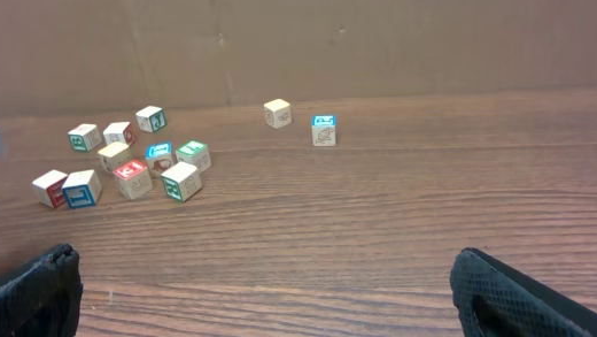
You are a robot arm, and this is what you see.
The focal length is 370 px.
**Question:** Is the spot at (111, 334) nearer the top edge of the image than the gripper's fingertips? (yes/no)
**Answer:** no

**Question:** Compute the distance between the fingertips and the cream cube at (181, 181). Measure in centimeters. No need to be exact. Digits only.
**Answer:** 33

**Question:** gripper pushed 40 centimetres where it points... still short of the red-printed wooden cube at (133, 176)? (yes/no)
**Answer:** no

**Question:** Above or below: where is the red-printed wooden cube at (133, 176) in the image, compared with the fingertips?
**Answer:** above

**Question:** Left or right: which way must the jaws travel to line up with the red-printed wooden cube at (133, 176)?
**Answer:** left

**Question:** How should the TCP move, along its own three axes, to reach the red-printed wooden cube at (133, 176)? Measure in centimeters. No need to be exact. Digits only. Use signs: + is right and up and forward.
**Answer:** (-16, -16, 29)

